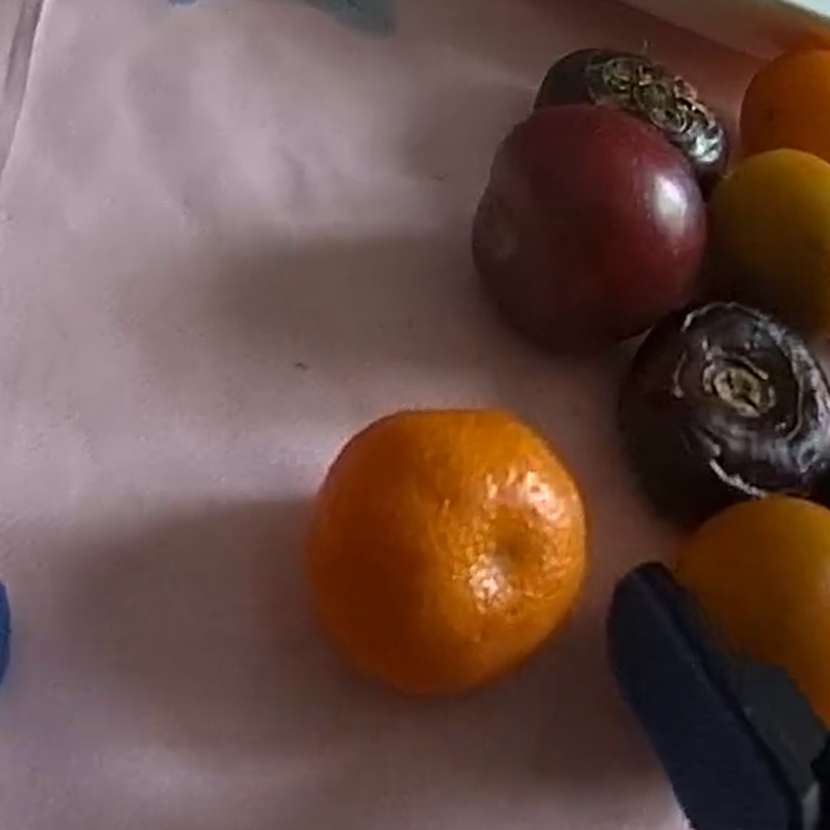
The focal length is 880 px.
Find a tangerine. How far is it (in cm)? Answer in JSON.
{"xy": [448, 549], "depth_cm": 9.9}
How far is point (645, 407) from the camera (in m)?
0.13
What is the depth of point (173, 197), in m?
0.16
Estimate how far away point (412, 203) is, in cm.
16.6
